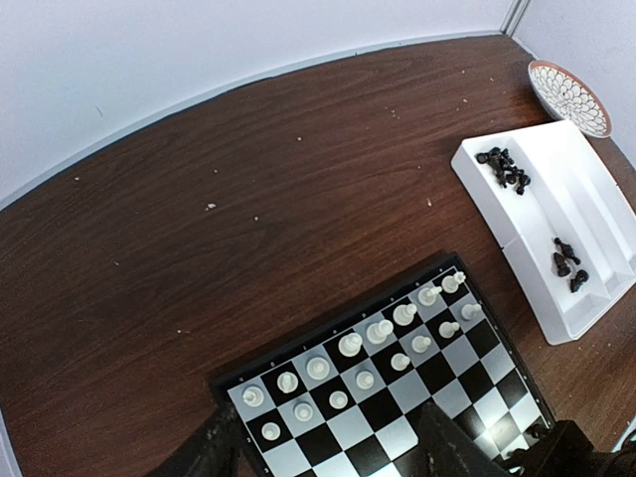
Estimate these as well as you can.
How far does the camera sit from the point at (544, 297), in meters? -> 0.314 m
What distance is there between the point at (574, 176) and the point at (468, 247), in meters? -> 0.243 m
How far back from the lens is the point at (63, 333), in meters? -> 0.283 m
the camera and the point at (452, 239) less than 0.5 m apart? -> yep
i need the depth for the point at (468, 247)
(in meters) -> 0.363 m
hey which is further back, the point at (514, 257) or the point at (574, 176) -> the point at (574, 176)
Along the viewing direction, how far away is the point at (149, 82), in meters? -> 0.377 m
